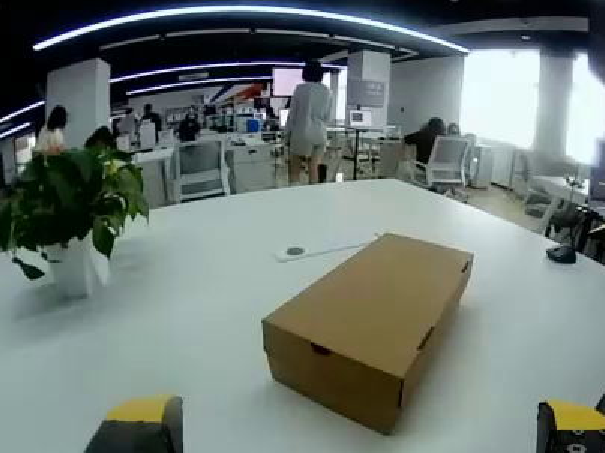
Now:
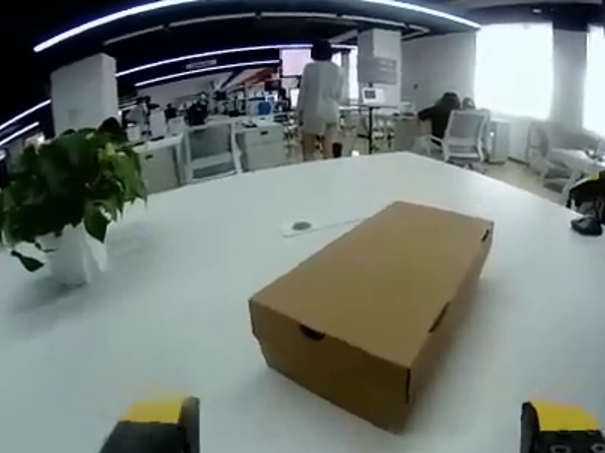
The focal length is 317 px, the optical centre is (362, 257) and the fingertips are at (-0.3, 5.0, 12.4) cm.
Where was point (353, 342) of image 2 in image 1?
[355, 358]
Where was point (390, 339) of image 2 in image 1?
[386, 354]
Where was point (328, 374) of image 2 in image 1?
[330, 386]
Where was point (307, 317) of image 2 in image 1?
[315, 336]
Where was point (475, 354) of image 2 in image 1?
[456, 370]
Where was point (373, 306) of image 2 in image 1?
[370, 328]
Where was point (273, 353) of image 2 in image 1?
[281, 367]
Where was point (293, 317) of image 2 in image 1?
[303, 336]
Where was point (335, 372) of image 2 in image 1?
[336, 384]
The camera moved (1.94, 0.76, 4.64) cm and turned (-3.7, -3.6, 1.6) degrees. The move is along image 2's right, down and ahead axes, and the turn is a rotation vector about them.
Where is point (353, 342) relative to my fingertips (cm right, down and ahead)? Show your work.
Same point in image 1: (355, 358)
Lens distortion: small
With the camera's turn undone = (355, 358) rotated by (3.7, 3.6, -1.6) degrees = (377, 336)
Shift in x = 377 - 353 = 24 px
Pixels from centre = 377 - 362 = 15 px
Depth = (focal length * move right - pixels from centre * move ahead) / shift = (317 * 1.94 - 15 * 4.64) / 24 = (614.98 - 69.6) / 24 = 545.38 / 24 = 22.7 cm
Right of the camera = (x - centre x) * depth / focal length = (353 - 362) * 22.7 / 317 = -0.6 cm
Down from the camera = (y - centre y) * depth / focal length = (342 - 257) * 22.7 / 317 = 6.1 cm
From the fingertips = (right, down, depth) - fingertips = (-0.6, 6.1, 22.7) - (-0.3, 5.0, 12.4) = (-0.3, 1.1, 10.3) cm
Between the fingers? no
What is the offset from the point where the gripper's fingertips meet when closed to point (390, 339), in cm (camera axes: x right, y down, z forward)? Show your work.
Same point in image 1: (386, 354)
Lens distortion: small
With the camera's turn undone = (386, 354) rotated by (3.7, 3.6, -1.6) degrees = (408, 332)
Shift in x = 408 - 390 = 18 px
Pixels from centre = 408 - 362 = 46 px
Depth = (focal length * move right - pixels from centre * move ahead) / shift = (317 * 1.94 - 46 * 4.64) / 18 = (614.98 - 213.44) / 18 = 401.54 / 18 = 22.3 cm
Right of the camera = (x - centre x) * depth / focal length = (390 - 362) * 22.3 / 317 = 2.0 cm
Down from the camera = (y - centre y) * depth / focal length = (339 - 257) * 22.3 / 317 = 5.8 cm
From the fingertips = (right, down, depth) - fingertips = (2.0, 5.8, 22.3) - (-0.3, 5.0, 12.4) = (2.3, 0.8, 9.9) cm
Between the fingers? no
